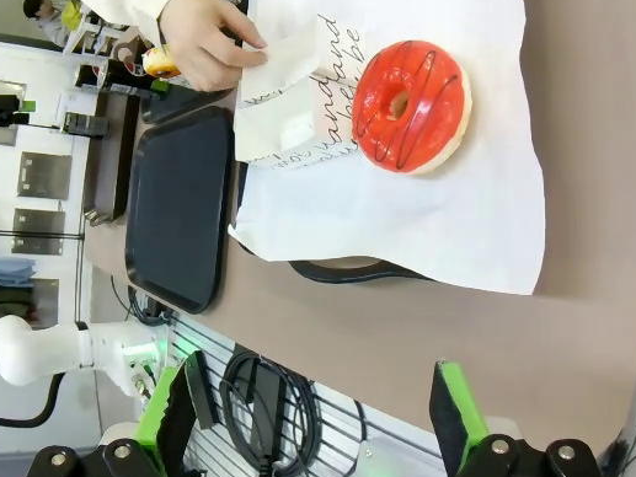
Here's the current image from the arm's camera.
Looking at the surface at [150, 352] and the red donut seen at [411, 106], the camera sits closer to the red donut seen at [411, 106].
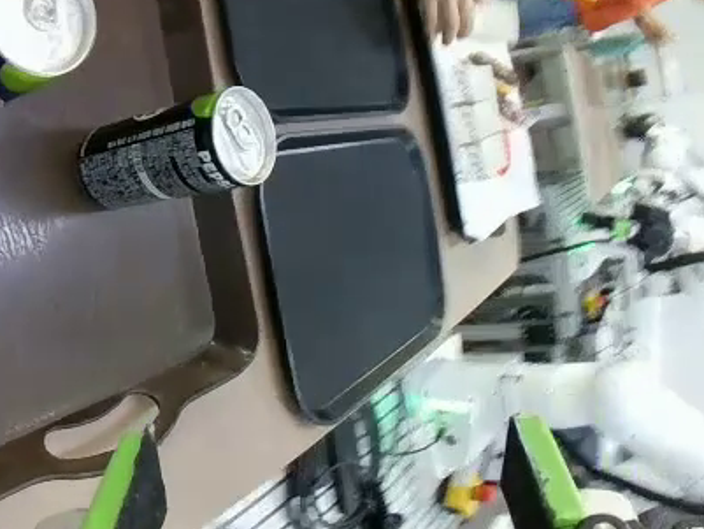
Looking at the surface at [48, 74] and the surface at [425, 273], the camera sits closer to the surface at [48, 74].
